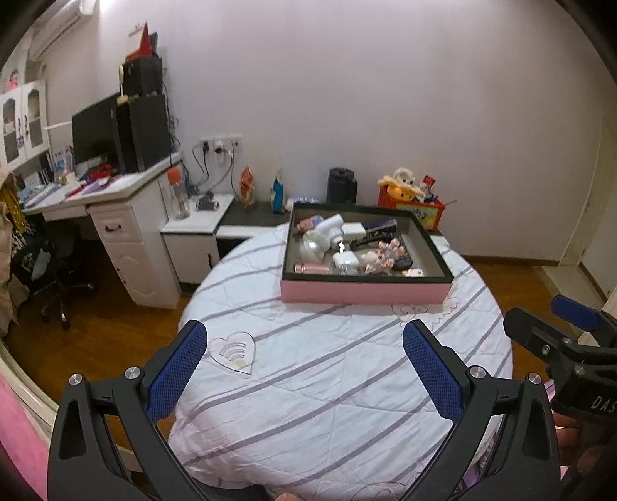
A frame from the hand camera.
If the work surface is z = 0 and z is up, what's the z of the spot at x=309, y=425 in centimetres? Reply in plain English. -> It's 0.0 cm up.
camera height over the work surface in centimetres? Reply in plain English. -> The camera is at 28.2 cm.
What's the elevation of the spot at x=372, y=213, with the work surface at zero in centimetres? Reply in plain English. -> Its height is 4.2 cm.
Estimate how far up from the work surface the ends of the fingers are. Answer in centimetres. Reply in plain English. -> I'd estimate 17.5 cm.
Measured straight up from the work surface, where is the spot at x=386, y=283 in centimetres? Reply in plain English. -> It's 4.6 cm up.
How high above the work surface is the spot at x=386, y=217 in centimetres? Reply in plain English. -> It's 3.4 cm up.
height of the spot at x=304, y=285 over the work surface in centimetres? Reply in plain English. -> Its height is 3.6 cm.
